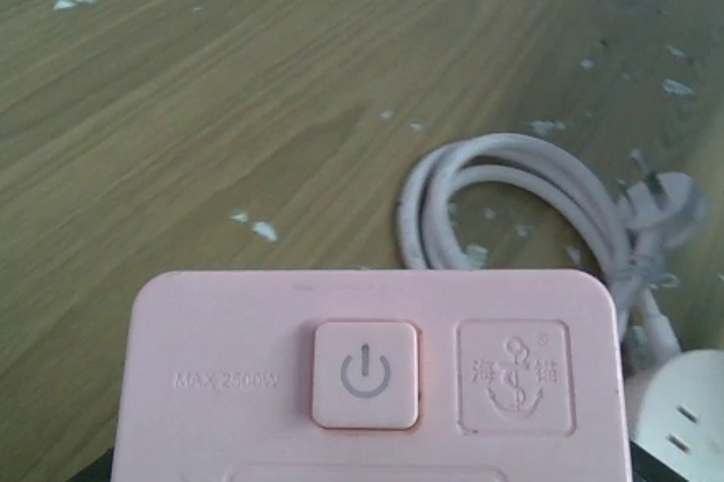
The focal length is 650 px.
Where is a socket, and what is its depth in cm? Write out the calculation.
Pixel: (359, 451)
Edge pixels: (116, 451), (627, 451)
Apparent span = 627 - 116 = 511 px
Actual span ≈ 5.7 cm
Depth = focal length * actual span / apparent span = 650 * 5.7 / 511 = 7.3 cm
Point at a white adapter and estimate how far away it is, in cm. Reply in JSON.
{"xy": [714, 415], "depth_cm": 22.6}
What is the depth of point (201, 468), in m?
0.072
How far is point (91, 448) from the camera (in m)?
0.182
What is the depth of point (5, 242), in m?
0.202
